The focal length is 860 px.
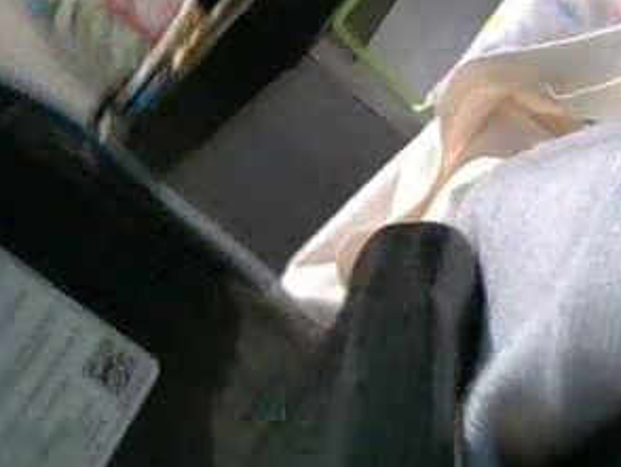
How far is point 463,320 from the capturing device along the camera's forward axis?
0.230 feet

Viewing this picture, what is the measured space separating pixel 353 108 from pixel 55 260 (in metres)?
0.371

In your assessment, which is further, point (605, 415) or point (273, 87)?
point (273, 87)

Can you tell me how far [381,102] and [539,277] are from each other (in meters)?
0.503

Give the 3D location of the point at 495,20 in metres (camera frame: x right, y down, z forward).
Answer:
(0.126, -0.145, 0.575)

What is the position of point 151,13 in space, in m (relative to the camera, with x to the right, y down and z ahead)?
(-0.191, -0.264, 1.060)

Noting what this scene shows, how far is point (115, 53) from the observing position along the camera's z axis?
3.394 feet

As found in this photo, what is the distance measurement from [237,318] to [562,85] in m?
0.125

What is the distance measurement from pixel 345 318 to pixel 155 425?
0.489ft

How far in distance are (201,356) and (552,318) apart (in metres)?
0.174

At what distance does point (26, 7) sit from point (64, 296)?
36.23 inches

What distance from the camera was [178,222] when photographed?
0.834 feet

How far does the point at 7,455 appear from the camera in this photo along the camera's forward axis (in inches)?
7.35

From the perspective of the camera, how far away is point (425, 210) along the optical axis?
0.988 feet

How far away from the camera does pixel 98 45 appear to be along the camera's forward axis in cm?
103.0

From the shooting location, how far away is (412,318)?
0.066m

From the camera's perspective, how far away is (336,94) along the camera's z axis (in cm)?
56.0

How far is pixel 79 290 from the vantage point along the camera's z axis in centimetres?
21.3

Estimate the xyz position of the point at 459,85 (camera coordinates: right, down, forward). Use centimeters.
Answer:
(4.9, -4.9, 28.2)
